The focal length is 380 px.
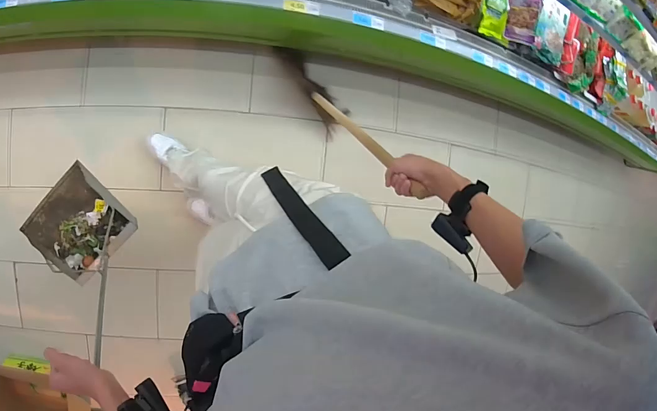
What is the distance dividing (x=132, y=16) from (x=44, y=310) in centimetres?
117.6

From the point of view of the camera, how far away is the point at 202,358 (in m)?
0.431

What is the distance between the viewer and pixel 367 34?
1225mm

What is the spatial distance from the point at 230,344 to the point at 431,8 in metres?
1.129

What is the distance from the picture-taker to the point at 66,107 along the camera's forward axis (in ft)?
3.659

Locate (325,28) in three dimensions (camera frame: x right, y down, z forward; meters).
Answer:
(0.014, -0.587, 1.185)

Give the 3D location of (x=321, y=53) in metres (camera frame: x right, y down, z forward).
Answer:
(-0.006, -0.545, 1.300)

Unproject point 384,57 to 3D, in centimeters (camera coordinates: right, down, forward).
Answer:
(22.6, -54.3, 133.2)

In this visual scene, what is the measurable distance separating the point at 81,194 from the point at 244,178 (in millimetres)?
550

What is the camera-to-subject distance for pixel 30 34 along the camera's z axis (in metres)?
0.824

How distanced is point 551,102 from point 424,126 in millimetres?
644

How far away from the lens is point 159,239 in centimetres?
129.3

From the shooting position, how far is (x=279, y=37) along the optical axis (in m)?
1.213

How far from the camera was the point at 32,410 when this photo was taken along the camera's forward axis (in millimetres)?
1026

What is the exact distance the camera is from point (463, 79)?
1457 millimetres

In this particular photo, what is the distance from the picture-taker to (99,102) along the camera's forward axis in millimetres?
1161
